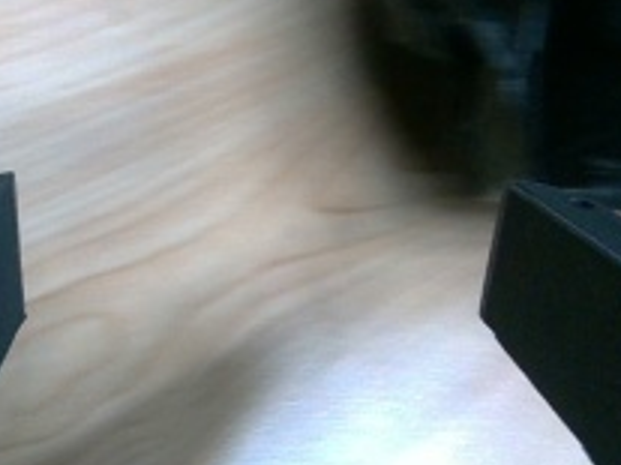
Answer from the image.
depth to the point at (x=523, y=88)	5 inches
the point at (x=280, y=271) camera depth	5 inches
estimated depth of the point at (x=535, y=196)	4 inches
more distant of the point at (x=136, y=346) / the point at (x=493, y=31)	the point at (x=493, y=31)
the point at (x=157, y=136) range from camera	5 inches
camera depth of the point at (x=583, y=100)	5 inches
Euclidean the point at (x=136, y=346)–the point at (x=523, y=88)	4 inches
